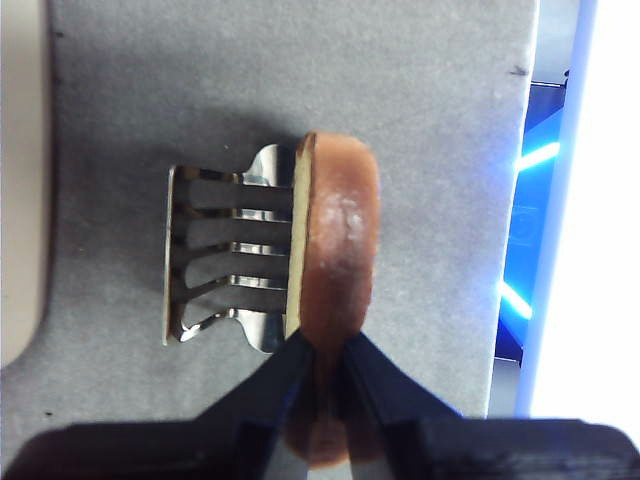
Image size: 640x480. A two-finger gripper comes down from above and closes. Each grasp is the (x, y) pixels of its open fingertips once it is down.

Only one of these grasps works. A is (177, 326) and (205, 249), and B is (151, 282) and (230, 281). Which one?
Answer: B

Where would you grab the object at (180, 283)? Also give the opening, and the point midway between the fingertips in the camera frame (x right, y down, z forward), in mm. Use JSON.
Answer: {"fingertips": [[160, 264], [224, 241]], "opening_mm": 36, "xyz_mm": [-69, 6, 232]}

